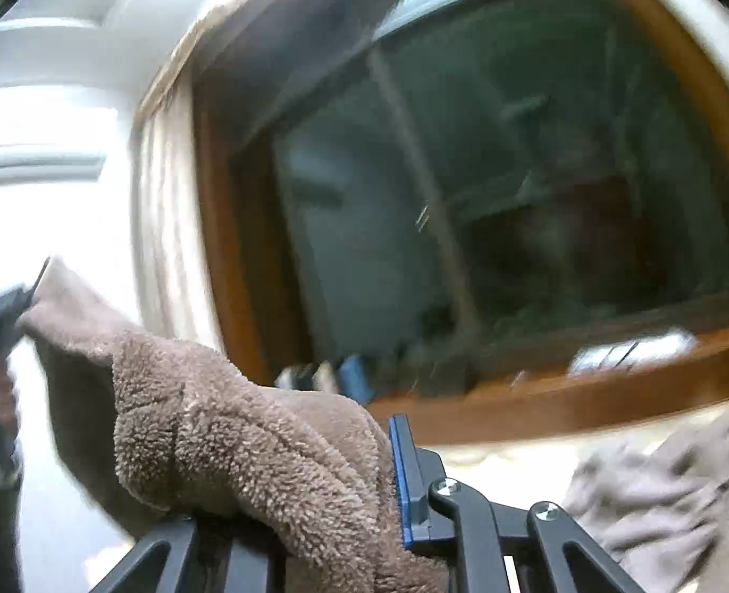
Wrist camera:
<question>Would pixel (600, 100) be farther from the viewpoint than pixel (455, 59)?
(a) No (b) Yes</question>
<answer>a</answer>
<question>Give the depth of pixel (233, 266) relative to the camera.
(a) 0.519 m (b) 1.044 m</question>
<answer>b</answer>
<question>Tell me the distance from the viewpoint to pixel (219, 154).
(a) 1.102 m (b) 1.943 m</question>
<answer>a</answer>
<question>Give me the depth of pixel (122, 283).
(a) 0.989 m (b) 1.417 m</question>
<answer>a</answer>
<question>In this picture, how far from the camera is pixel (439, 236)?
(a) 0.683 m (b) 1.423 m</question>
<answer>a</answer>
